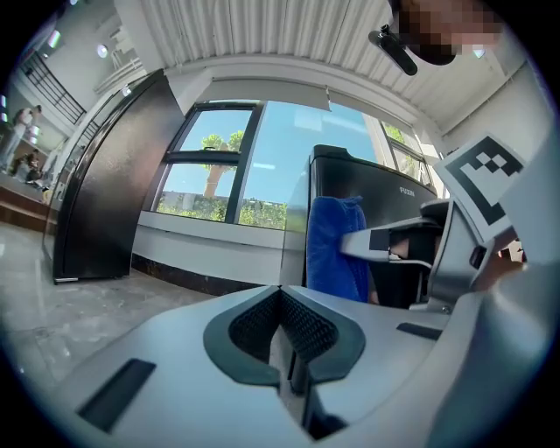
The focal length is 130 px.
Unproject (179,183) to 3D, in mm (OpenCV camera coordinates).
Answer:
(-1004, -387, 1142)

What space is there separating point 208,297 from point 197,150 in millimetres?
1321

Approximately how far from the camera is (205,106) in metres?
1.263

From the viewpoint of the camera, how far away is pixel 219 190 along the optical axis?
1.144 meters

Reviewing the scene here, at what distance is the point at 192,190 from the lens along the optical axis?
113.3 centimetres

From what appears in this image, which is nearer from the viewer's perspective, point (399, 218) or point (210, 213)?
point (399, 218)

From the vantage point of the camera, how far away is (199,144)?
3.953ft

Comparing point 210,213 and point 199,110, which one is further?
point 199,110

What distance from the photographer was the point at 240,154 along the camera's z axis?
1106mm

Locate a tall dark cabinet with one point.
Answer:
[115,185]

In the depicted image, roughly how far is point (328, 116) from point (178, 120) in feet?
6.581

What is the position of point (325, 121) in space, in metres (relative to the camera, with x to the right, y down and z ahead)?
(0.704, -1.486, 1.627)

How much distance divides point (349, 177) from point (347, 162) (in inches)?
1.30

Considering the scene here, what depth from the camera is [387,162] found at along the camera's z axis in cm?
132.6

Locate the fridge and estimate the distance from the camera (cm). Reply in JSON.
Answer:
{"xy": [367, 189], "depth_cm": 21.0}

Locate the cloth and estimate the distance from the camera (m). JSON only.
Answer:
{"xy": [337, 248], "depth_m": 0.154}

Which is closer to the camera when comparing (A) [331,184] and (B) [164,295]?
(A) [331,184]

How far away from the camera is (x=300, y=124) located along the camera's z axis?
1545 mm

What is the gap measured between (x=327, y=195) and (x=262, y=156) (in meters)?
1.298

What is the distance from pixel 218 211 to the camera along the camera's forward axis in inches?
43.38
